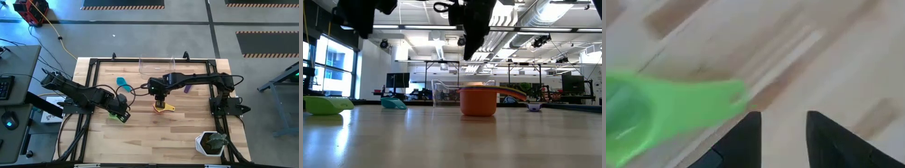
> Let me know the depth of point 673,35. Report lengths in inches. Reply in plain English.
The depth of point 673,35 is 9.2 inches.
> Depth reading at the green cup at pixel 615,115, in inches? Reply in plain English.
Relative to the camera, the green cup at pixel 615,115 sits at a depth of 9.1 inches.
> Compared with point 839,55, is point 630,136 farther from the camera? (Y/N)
N.
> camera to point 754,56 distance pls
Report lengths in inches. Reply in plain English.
In camera coordinates, point 754,56 has a depth of 10.0 inches.
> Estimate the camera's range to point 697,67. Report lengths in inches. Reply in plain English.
The scene depth at point 697,67 is 9.6 inches.
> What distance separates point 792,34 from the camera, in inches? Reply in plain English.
Along the camera's viewing axis, point 792,34 is 10.2 inches out.
